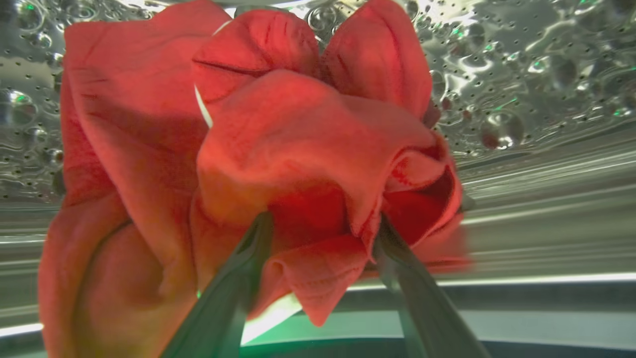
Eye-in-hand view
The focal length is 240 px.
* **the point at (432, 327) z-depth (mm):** 57
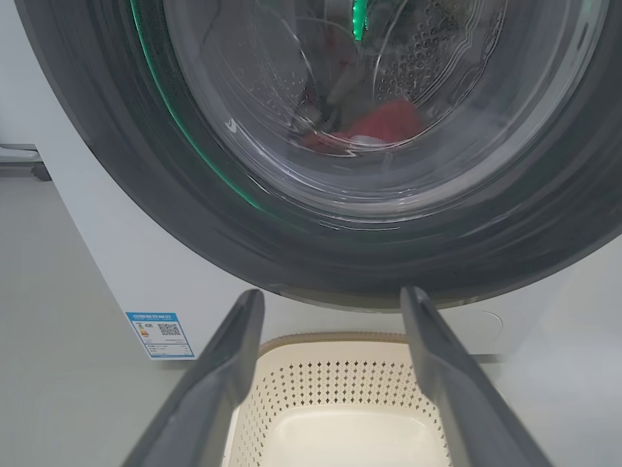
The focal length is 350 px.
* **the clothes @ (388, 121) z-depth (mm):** 378
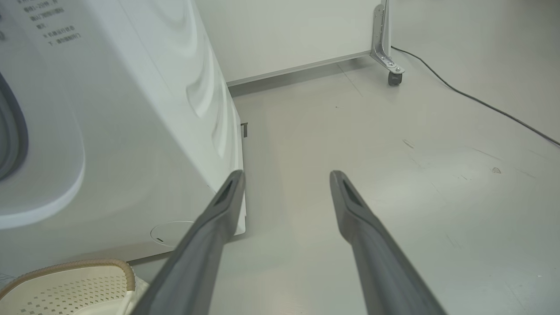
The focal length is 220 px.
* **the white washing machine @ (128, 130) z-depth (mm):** 244
